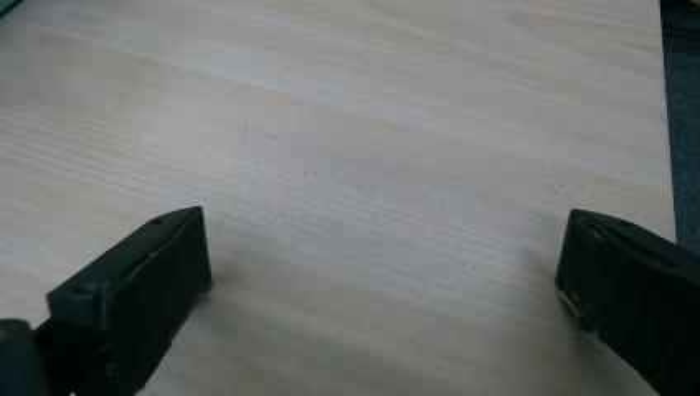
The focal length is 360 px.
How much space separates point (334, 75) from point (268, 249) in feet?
0.219

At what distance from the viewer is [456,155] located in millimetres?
113

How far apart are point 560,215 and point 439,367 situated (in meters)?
0.056

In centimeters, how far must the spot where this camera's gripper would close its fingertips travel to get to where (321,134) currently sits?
3.3

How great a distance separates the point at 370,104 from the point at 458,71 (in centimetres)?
3.5

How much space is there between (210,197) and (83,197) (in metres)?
0.039

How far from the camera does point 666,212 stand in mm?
104

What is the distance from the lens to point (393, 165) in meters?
0.111

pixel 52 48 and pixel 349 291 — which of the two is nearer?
pixel 349 291

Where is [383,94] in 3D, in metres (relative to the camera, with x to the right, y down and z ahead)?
(0.012, -0.035, 0.123)

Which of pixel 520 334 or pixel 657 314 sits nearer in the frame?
pixel 657 314

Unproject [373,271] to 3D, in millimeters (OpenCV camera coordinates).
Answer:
(7, 20, 97)

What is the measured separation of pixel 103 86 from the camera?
0.126 meters

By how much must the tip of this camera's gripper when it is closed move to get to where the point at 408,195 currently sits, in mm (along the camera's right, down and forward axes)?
(9, -7, -6)

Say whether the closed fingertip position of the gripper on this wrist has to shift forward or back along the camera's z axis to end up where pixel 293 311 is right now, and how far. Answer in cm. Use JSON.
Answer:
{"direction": "back", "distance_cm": 2.0}

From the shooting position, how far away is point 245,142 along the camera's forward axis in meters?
0.115

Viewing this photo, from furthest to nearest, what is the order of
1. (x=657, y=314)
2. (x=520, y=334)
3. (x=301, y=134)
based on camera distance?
(x=301, y=134)
(x=520, y=334)
(x=657, y=314)

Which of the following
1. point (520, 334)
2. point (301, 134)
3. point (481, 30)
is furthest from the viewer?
point (481, 30)

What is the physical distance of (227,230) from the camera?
102 millimetres

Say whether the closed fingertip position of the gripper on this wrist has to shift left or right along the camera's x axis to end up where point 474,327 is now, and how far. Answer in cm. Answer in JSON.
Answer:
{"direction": "right", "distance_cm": 2.3}

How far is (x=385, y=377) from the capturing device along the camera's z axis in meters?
0.086

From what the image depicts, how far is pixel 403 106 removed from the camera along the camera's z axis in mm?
121

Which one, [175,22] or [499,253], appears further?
[175,22]

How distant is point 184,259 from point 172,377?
0.034 m

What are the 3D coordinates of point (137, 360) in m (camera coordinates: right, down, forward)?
(-0.036, 0.028, 0.060)

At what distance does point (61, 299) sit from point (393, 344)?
0.223ft

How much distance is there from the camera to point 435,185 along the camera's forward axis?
4.25 inches
